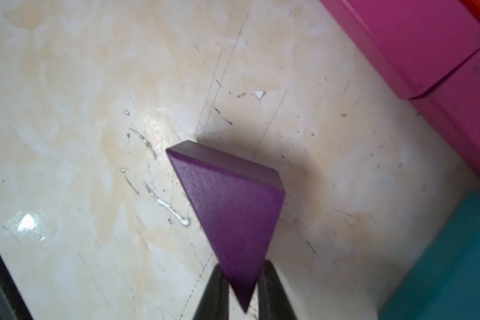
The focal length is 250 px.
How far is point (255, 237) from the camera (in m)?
0.083
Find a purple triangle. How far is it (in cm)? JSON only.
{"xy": [234, 189], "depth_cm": 8.4}
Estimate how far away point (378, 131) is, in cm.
10.4
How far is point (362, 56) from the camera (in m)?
0.105
